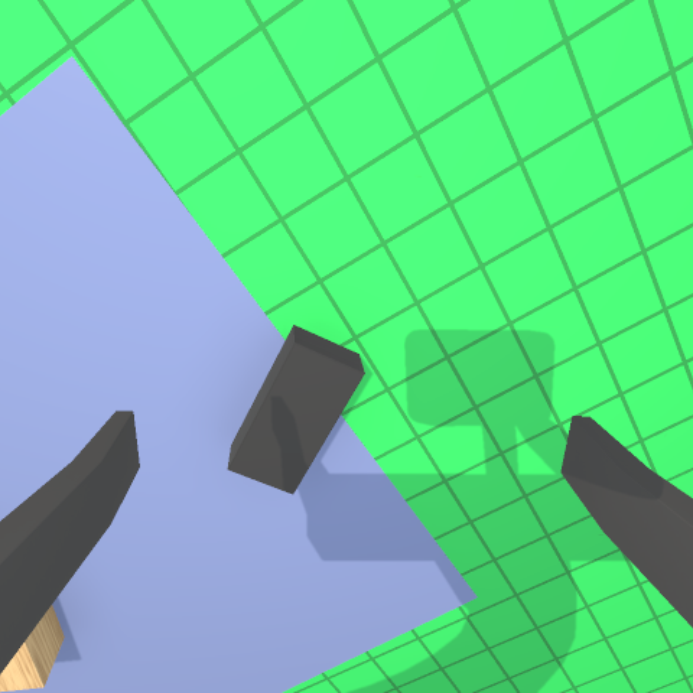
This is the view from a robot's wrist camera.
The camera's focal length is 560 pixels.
(1) For the TCP to reach point (184, 220), what translation is needed in the TCP frame?
A) right: 67 millimeters, then up: 33 millimeters, then forward: 136 millimeters
B) left: 67 millimeters, then up: 33 millimeters, then forward: 136 millimeters
C) right: 67 millimeters, then down: 33 millimeters, then forward: 136 millimeters
D) left: 67 millimeters, then down: 33 millimeters, then forward: 136 millimeters
Solution: B
(2) What's the distance between the gripper's fingertips and the box at (295, 410)?
A) 130 millimeters
B) 196 millimeters
C) 86 millimeters
D) 57 millimeters
Solution: A
(3) Lateral offset, tool tip to point (49, 70)?
A) left: 117 millimeters
B) right: 117 millimeters
Solution: A
(4) how much further forward from the fingertips to point (49, 70)
A) 64 millimeters
B) 131 millimeters
Solution: B
